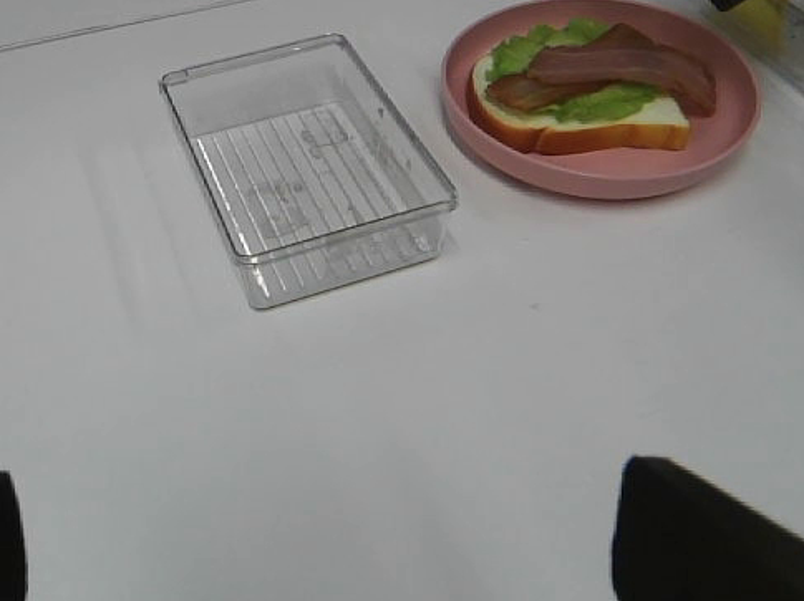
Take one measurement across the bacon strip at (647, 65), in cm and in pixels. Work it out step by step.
Real size ≈ 10.8 cm
Endpoints: (554, 47), (712, 79)
Apparent size = √((712 − 554)² + (79 − 47)²) = 161 px
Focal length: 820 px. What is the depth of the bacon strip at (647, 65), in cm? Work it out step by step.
Depth = focal length × real size / apparent size = 820 × 10.8 / 161 = 55.0 cm
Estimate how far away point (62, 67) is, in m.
0.646
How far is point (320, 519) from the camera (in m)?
0.386
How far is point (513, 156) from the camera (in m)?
0.522
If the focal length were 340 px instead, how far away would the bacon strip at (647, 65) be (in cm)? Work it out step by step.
Depth = focal length × real size / apparent size = 340 × 10.8 / 161 = 22.8 cm
